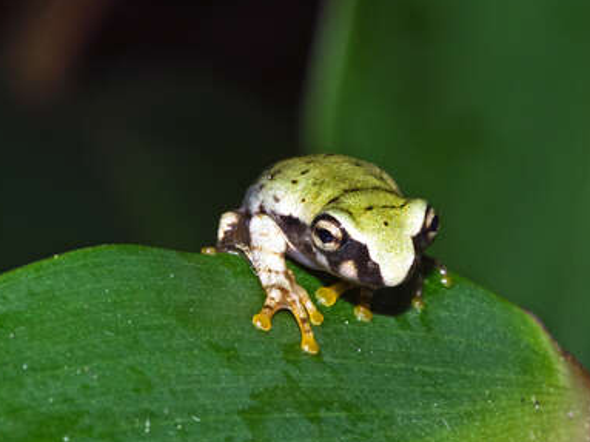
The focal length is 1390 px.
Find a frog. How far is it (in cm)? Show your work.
Position in the image: (327, 234)
Edges: (204, 250), (438, 228)
Apparent size = sqrt((438 - 204)**2 + (250 - 228)**2) = 235 px
Actual size ~ 2.1 cm
Depth = focal length * actual size / apparent size = 1390 * 2.1 / 235 = 12.4 cm
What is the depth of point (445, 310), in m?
0.12
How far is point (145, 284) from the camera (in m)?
0.10
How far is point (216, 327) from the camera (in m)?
0.10
